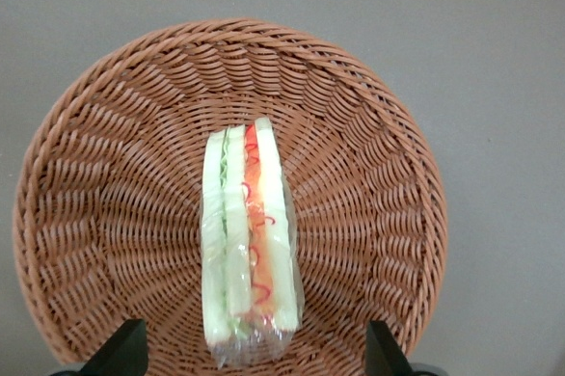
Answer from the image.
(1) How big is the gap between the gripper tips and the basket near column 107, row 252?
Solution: Approximately 7.3 inches
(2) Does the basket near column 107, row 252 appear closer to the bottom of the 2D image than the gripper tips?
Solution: No
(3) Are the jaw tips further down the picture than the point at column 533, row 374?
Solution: No
